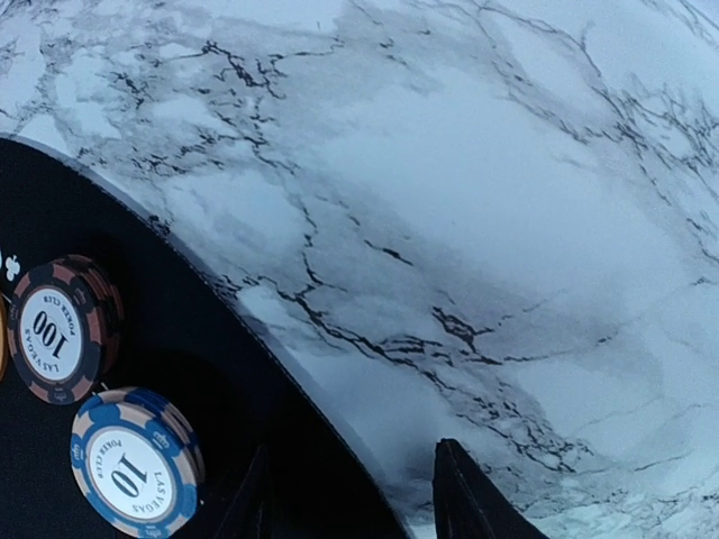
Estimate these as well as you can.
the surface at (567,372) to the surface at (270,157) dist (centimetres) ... 10.6
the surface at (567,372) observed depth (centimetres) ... 9.9
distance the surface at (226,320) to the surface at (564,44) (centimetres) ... 14.4
